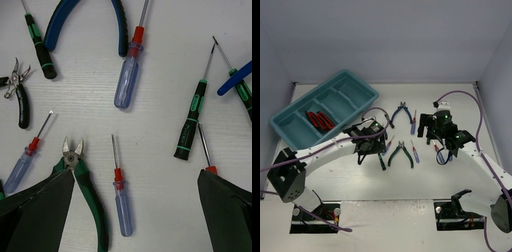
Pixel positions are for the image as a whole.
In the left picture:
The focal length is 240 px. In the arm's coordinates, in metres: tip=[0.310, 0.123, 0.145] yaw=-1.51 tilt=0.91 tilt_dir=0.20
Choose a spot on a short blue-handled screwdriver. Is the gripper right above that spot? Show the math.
Short blue-handled screwdriver: at (122, 209)
Going straight down, the gripper lands at: (155, 163)
Offset right in the picture: about -0.040 m
Offset up in the picture: about -0.055 m
Picture right, in the arm's axes = (cos(yaw), sin(yaw)) = (cos(-1.51), sin(-1.51)) = (0.061, -0.998)
Picture up, in the arm's axes = (-sin(yaw), cos(yaw)) = (0.998, 0.061)
Move = offset right * picture right + offset up * picture up = -0.040 * (0.061, -0.998) + (-0.055) * (0.998, 0.061) = (-0.057, 0.037) m
Goal = tip + move = (0.310, 0.123) + (-0.057, 0.037) = (0.253, 0.160) m
Distance to move = sqrt((-0.057)^2 + 0.037^2) = 0.068 m
Lined up (within 0.02 m)? 0.068 >= 0.02, so no
